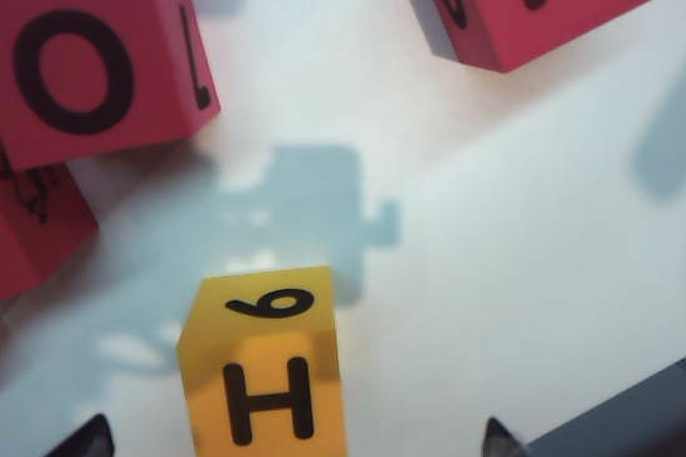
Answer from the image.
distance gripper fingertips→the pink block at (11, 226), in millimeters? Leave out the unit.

112

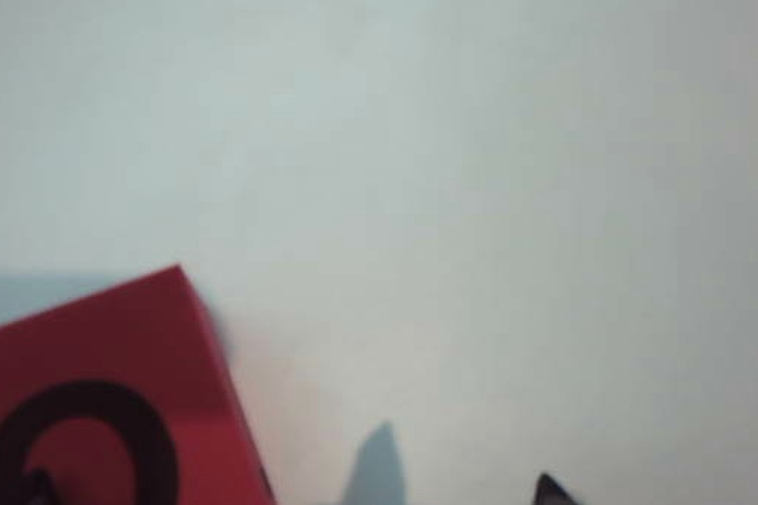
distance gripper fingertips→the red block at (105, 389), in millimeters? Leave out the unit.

35

